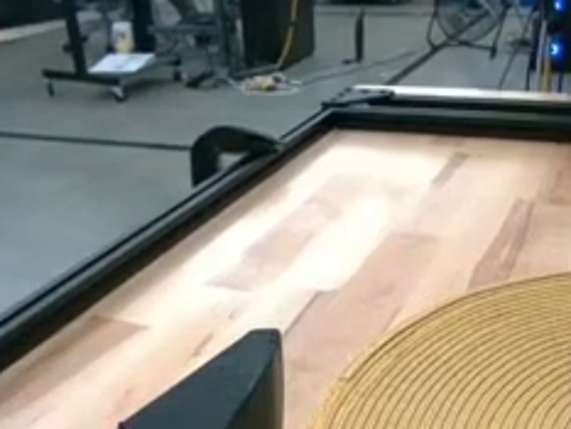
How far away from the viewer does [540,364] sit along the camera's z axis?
1.267 ft

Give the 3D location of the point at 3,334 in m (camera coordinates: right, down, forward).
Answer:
(-0.150, 0.065, 0.442)

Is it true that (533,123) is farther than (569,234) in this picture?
Yes

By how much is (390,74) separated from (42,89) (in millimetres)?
1731

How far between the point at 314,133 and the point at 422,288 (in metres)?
0.297

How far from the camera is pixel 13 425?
0.397 meters

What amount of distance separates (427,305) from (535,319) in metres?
0.065

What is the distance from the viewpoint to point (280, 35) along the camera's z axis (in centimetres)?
416.3

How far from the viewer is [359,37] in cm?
434.9

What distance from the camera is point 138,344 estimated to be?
453mm

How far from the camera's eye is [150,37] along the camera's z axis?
430.1 cm

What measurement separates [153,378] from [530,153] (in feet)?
1.288

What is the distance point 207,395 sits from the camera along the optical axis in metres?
0.085

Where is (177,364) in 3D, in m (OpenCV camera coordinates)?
(-0.056, 0.080, 0.429)

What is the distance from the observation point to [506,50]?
390.5 cm

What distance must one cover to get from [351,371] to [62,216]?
7.799ft

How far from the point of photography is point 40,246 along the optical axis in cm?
247.9

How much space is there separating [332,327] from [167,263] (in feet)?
0.478

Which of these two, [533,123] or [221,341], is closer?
[221,341]

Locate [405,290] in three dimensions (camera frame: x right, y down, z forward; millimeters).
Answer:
(74, 46, 477)
